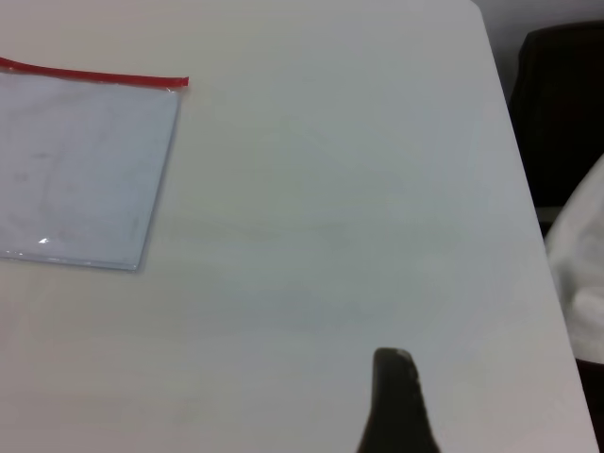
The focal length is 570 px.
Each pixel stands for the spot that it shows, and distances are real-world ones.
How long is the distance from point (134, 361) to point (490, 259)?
33.6 centimetres

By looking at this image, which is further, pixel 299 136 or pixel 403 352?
pixel 299 136

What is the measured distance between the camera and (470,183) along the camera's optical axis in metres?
0.597

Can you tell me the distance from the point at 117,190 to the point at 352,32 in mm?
348

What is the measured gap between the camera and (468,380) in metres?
0.486

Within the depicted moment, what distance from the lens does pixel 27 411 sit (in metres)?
0.448

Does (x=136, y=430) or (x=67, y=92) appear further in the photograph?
(x=67, y=92)

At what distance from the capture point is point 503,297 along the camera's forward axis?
1.738 ft

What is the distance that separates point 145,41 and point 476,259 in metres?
0.440

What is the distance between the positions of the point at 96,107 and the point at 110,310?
23.7cm

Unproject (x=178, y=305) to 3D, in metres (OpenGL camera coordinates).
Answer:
(-0.103, -0.065, -0.503)

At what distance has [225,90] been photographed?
64.0 centimetres

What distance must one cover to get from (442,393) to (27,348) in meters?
0.342

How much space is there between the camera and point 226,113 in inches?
24.48

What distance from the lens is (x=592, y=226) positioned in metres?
0.665

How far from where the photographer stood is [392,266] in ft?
1.766

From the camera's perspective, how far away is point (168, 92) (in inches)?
24.82

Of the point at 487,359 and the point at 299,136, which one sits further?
the point at 299,136

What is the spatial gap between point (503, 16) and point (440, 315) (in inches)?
23.63

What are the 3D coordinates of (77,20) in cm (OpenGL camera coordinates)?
(-25.7, 24.8, -68.0)

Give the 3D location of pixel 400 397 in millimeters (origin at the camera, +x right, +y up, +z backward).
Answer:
(18, -30, -102)
